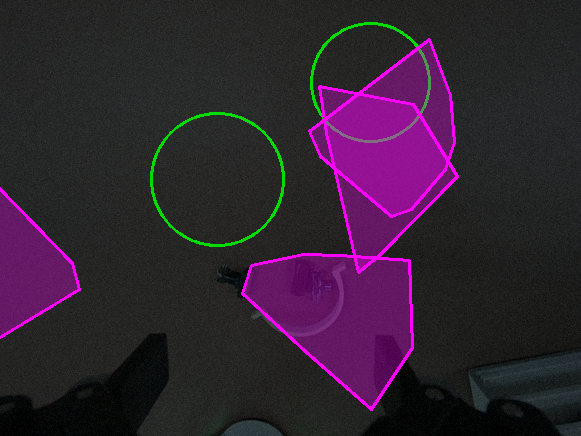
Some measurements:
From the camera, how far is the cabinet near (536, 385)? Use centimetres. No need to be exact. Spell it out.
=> Sixty-four centimetres.
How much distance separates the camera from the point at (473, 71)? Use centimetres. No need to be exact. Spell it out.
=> Fifty-six centimetres.
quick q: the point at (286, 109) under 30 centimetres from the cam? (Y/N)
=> N.
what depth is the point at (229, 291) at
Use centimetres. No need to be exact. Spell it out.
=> Sixty-six centimetres.
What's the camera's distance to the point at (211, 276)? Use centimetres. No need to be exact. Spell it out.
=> Sixty-six centimetres.
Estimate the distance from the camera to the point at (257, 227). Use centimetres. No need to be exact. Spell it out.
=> Sixty-three centimetres.
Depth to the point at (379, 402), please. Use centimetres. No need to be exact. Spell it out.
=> Seventy centimetres.
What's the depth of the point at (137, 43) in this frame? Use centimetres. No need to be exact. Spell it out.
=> Fifty-eight centimetres.
